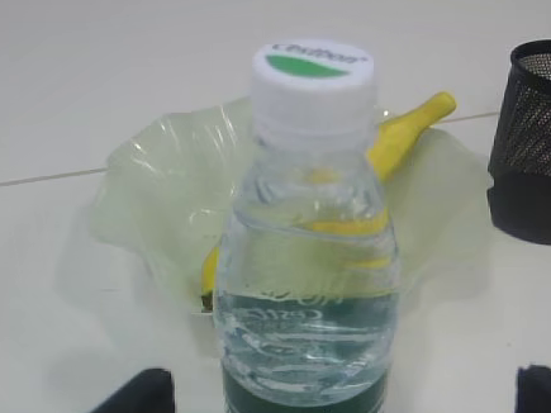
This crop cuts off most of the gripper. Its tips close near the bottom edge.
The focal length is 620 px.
(1) Which way to the banana at pixel (399, 133) from the tool tip, left or right?
Solution: right
(2) How far should the hand move laterally to line up with the bottle? Measure in cm. Leave out the unit. Positive means right.
Solution: -0.9
(3) What distance separates the banana at pixel (399, 133) from the camera? Measure in cm. Leave out the unit.
Solution: 38.1
(4) How far is the bottle in front of your fingers, counting only the direction they point? Measure in cm. Leave out the unit.
Solution: 5.5
